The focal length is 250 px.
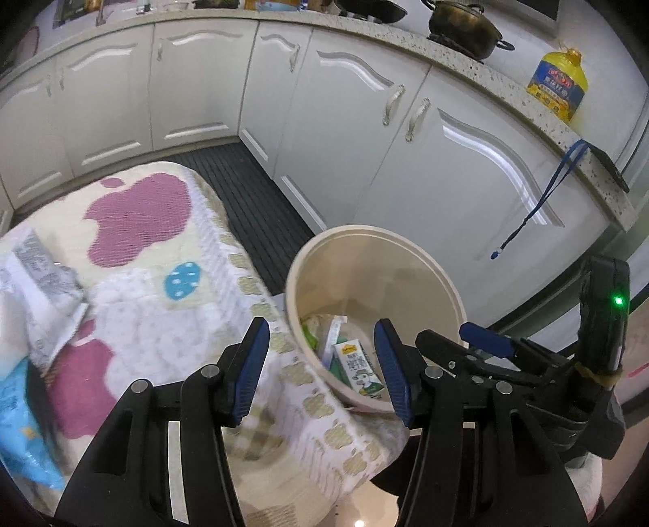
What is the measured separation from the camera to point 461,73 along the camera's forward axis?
0.288 m

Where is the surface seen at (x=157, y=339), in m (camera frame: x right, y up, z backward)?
(-0.115, -0.052, -0.142)

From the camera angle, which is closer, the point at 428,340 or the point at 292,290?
the point at 428,340

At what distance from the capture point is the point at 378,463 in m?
0.146

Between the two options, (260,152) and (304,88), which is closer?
(304,88)

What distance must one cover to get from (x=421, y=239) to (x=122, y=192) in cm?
55.6

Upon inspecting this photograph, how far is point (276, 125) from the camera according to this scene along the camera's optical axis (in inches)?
33.70

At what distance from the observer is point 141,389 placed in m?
0.061

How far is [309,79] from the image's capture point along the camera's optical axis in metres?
0.625

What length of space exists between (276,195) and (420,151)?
69.3 centimetres

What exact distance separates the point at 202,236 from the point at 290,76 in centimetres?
79.2

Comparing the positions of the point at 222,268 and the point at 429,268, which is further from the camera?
the point at 429,268

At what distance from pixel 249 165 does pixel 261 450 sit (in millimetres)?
1194

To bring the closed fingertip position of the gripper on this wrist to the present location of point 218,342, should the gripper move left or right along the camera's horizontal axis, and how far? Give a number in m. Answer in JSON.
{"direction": "left", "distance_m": 0.071}

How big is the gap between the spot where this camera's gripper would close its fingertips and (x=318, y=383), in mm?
59

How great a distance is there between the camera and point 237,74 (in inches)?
34.41

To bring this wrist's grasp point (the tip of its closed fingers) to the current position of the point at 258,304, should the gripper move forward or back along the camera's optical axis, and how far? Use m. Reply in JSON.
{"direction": "forward", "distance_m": 0.056}

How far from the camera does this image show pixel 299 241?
35.60 inches

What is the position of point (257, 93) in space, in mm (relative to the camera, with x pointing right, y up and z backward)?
(-284, 762, -891)

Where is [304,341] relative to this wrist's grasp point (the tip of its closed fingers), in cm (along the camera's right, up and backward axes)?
(-1.7, -4.1, -10.9)

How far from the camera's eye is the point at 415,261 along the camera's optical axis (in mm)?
389

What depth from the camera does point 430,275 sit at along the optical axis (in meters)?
0.379

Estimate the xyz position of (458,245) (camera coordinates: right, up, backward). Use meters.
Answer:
(0.282, 0.041, -0.460)

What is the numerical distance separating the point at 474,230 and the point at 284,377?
1.442ft

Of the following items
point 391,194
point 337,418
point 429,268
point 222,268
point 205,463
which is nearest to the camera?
point 205,463

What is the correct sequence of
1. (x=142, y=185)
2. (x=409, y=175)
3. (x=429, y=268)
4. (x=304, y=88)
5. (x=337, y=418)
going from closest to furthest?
1. (x=337, y=418)
2. (x=142, y=185)
3. (x=429, y=268)
4. (x=409, y=175)
5. (x=304, y=88)

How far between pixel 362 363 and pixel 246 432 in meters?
0.303
